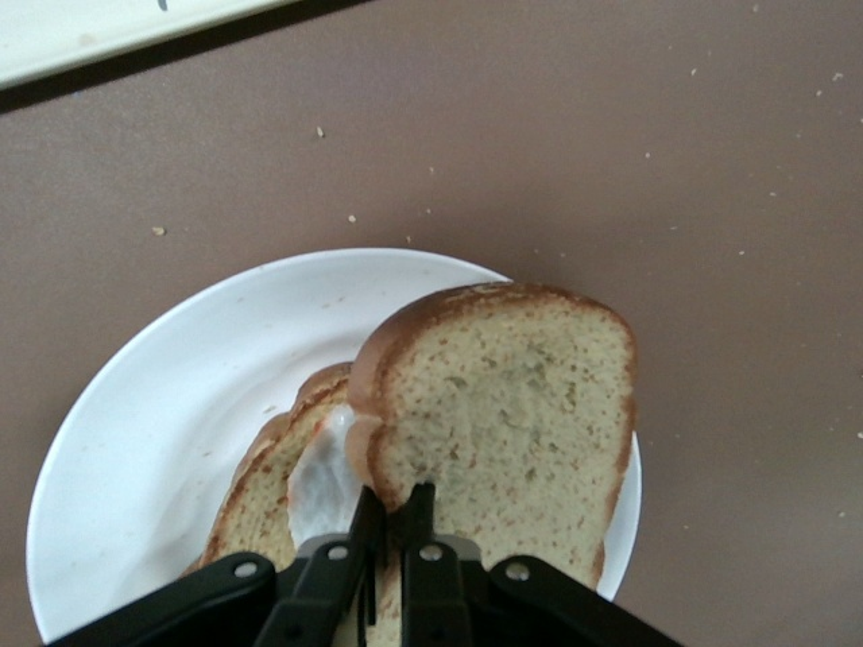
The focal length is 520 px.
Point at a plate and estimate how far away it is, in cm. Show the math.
Location: (177, 419)
Endpoints: (27, 573), (382, 250)
Size in pixels = √((382 - 27)² + (573 - 250)²) = 480 px
True size ≈ 15.0 cm
Distance from the camera = focal length · true size / size in pixels = 520 · 15.0 / 480 = 16.2 cm
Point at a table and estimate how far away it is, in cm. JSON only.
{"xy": [673, 177], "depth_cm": 22.7}
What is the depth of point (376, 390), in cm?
13.9
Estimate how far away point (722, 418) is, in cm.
26.3
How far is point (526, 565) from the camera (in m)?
0.111
